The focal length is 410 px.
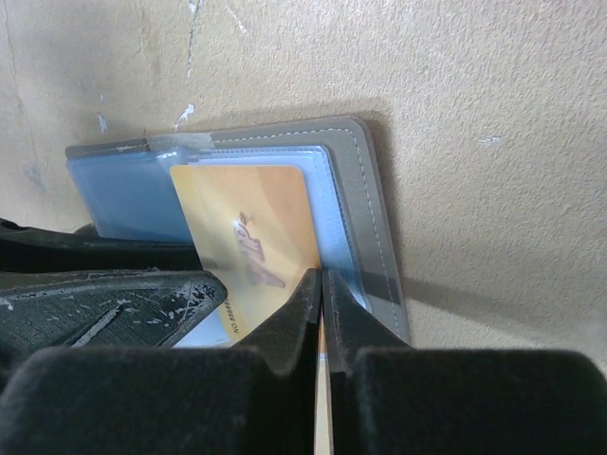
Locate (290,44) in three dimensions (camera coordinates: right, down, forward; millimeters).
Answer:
(-4, -55, 123)

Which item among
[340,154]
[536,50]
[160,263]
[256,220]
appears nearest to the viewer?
[536,50]

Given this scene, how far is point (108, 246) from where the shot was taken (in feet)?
0.55

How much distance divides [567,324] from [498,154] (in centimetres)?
5.7

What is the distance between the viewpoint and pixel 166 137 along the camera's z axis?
6.66 inches

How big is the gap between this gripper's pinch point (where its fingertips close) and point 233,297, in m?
0.04

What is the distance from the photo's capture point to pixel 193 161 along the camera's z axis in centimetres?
15.4

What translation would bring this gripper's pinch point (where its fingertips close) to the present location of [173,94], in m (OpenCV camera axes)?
(-0.055, -0.067, 0.008)

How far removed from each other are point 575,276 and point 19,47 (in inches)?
9.41

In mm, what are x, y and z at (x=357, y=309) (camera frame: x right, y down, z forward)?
(13, 20, 101)

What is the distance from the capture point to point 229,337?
0.645 ft

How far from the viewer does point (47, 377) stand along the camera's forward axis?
3.3cm

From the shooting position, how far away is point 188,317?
151mm

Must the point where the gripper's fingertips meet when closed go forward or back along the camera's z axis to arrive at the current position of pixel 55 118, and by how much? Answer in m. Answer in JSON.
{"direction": "forward", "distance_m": 0.054}

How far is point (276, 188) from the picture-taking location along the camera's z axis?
0.14m

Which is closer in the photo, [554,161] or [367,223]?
[554,161]

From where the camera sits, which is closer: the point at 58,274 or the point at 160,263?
the point at 58,274

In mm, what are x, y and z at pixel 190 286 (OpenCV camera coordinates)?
(-40, 21, 147)

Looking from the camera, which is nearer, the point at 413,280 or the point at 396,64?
the point at 396,64

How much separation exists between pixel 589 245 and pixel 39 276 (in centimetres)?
16.2

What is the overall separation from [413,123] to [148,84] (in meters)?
0.10

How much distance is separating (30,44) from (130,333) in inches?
5.39

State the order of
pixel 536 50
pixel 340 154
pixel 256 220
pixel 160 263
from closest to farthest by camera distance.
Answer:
1. pixel 536 50
2. pixel 340 154
3. pixel 256 220
4. pixel 160 263

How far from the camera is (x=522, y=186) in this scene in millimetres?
107

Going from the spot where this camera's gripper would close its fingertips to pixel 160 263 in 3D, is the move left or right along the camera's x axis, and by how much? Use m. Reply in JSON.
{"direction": "left", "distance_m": 0.065}

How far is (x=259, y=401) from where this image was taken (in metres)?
0.04

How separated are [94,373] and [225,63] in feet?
0.41
